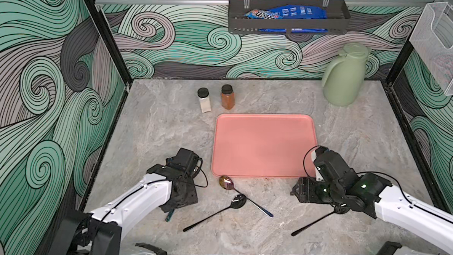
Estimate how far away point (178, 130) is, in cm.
107.1
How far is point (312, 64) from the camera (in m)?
1.230
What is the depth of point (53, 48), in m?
0.805
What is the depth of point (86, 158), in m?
0.966
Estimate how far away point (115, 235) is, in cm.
42.1
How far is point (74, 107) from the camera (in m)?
0.904
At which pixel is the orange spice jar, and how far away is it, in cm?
(228, 95), 107.7 cm
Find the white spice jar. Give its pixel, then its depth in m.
(203, 92), 1.059 m
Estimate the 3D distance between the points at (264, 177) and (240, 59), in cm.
51.5
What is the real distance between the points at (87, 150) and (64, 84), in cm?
25.1
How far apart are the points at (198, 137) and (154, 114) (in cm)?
21.9
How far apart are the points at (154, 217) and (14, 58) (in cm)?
56.5
